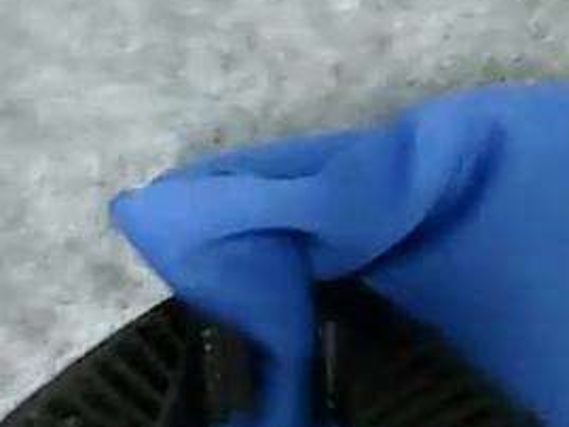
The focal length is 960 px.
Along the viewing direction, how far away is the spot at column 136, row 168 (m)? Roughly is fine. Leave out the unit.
0.12
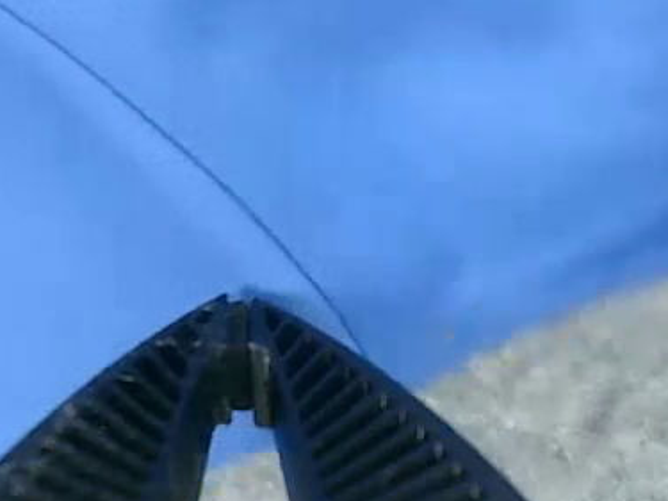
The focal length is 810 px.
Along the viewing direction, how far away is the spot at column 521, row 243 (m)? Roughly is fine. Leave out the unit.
0.14
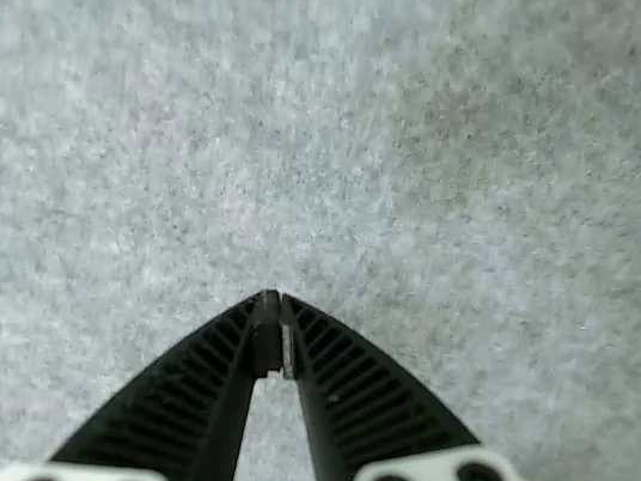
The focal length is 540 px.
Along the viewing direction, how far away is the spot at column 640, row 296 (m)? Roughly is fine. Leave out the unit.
0.21
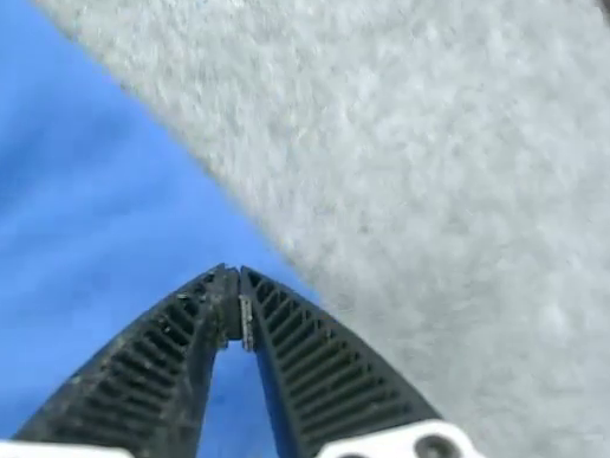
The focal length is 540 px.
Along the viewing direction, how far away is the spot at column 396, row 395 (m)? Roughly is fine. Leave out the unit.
0.09
